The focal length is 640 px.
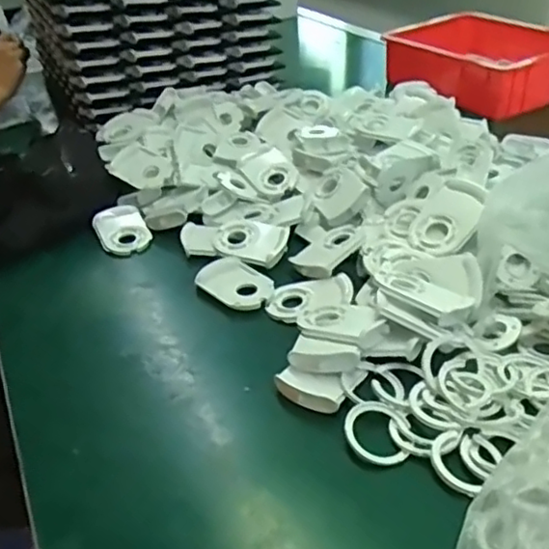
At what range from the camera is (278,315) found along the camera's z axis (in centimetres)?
62.7

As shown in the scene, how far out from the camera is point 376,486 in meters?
0.46

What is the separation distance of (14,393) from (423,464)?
0.35 metres

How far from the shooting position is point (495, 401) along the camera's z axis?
1.671ft

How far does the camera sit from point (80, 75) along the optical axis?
1.05 metres

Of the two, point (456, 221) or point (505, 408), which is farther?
point (456, 221)

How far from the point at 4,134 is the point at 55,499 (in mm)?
877

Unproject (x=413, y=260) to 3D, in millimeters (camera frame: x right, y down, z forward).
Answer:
(132, -13, 623)

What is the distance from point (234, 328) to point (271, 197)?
23.0 centimetres

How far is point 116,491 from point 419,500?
213 millimetres

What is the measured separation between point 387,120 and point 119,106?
47.7 centimetres

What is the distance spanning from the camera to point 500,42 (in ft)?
4.47

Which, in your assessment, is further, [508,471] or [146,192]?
[146,192]

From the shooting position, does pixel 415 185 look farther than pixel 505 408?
Yes

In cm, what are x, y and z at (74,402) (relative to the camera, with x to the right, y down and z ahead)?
(-17.4, 11.2, 55.0)

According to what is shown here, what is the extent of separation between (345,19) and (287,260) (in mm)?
2250

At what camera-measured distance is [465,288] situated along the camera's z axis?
57.7cm

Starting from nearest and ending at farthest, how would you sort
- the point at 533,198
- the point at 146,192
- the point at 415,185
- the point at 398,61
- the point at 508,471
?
1. the point at 508,471
2. the point at 533,198
3. the point at 415,185
4. the point at 146,192
5. the point at 398,61

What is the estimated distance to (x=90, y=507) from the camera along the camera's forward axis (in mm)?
444

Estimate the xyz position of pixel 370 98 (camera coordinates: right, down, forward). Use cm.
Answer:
(14.7, -26.8, 99.8)

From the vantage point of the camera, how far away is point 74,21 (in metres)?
1.03

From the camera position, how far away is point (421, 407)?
1.678 feet

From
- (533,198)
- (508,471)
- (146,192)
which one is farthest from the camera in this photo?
(146,192)
